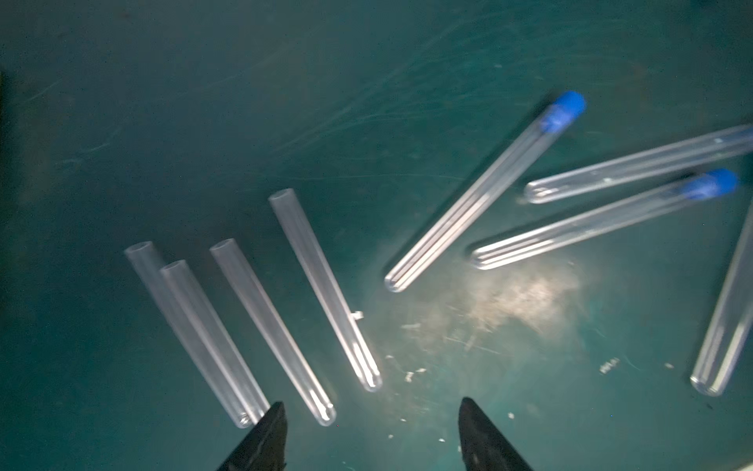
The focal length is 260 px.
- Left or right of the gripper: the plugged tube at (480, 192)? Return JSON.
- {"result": "right"}
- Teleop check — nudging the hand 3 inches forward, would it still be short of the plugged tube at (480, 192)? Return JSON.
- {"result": true}
